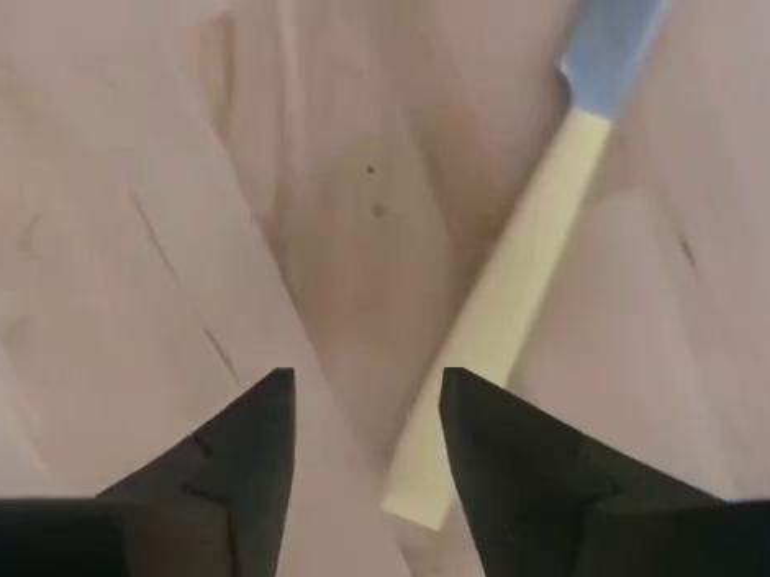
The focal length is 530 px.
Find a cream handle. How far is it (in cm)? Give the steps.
Pixel: (513, 299)
Edge pixels: (403, 517), (589, 114)
Apparent size = √((589 − 403)² + (517 − 114)²) = 444 px
Real size ≈ 12.0 cm
Distance = focal length × real size / apparent size = 530 × 12.0 / 444 = 14.3 cm
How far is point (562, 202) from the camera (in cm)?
13.1
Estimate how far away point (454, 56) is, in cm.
12.7
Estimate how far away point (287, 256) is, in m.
0.14
